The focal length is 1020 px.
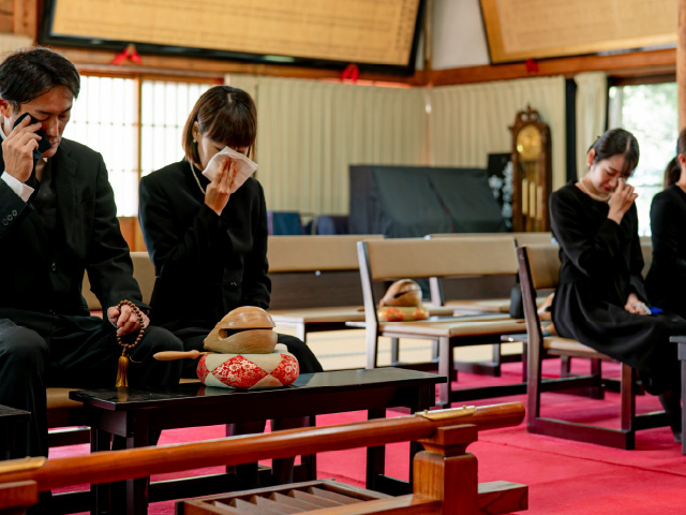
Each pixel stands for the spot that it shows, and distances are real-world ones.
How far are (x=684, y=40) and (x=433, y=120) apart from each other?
22.4ft

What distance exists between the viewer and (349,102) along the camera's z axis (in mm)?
12227

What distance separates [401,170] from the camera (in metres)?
11.0

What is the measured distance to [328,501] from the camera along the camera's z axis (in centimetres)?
232

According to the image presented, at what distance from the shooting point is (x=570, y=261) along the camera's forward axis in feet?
14.6

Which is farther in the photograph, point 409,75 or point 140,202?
point 409,75

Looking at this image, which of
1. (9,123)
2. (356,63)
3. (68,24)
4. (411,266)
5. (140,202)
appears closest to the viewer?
(9,123)

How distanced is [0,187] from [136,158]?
857cm

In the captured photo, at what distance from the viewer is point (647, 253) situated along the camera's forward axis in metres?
5.35

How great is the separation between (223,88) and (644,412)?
2.78m

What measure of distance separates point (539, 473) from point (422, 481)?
5.33 feet

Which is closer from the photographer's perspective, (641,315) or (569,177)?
(641,315)

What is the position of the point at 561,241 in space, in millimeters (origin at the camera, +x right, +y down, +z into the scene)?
(945, -67, 4418)

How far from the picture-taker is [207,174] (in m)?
3.11

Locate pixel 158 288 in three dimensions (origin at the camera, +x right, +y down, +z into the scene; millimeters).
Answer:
(-579, 96, 3195)

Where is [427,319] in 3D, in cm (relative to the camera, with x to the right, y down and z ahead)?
(43, 31, 521)

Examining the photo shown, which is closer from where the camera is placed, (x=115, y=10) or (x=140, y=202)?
(x=140, y=202)

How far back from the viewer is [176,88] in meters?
11.3

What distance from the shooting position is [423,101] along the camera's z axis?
12.8m

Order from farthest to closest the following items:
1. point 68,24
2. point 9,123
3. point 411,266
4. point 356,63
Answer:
point 356,63 → point 68,24 → point 411,266 → point 9,123

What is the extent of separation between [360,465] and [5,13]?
7886 mm

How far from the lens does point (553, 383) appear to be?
475cm

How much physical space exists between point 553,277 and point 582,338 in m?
0.40
